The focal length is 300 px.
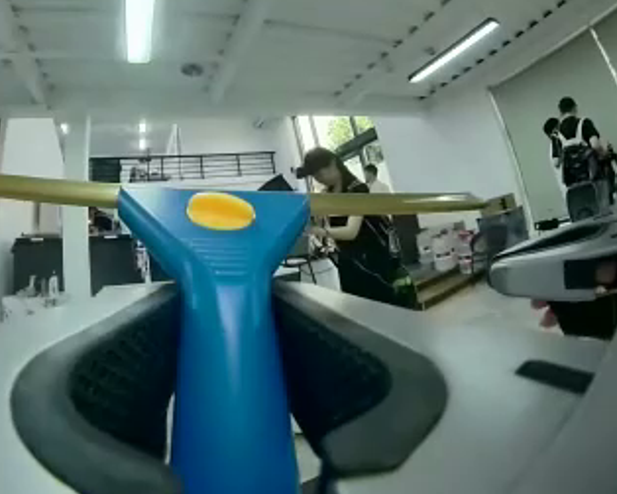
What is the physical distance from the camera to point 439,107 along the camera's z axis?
5.224 meters

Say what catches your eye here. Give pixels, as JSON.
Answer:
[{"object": "blue handle", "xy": [224, 430]}]

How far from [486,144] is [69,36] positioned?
602.3 centimetres

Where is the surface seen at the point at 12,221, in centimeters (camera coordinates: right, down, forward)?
(-338.4, -0.5, 247.2)

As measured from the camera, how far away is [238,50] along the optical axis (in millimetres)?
2242

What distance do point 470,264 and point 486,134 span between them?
2.099 m

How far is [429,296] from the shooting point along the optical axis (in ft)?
13.316

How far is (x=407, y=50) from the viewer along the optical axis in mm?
3156

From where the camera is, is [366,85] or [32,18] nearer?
[32,18]

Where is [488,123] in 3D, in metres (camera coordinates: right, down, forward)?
(3.113, -1.804, 4.621)

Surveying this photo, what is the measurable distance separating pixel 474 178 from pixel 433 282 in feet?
6.662

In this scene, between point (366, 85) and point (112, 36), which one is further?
point (366, 85)

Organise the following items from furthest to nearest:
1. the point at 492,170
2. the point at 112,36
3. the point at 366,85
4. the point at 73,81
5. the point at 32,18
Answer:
1. the point at 492,170
2. the point at 366,85
3. the point at 73,81
4. the point at 112,36
5. the point at 32,18

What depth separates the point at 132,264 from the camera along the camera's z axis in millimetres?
3036

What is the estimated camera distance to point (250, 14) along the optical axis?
6.070ft

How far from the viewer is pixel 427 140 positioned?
566.6 cm

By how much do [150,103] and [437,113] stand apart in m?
5.055

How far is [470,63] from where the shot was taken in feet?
13.693
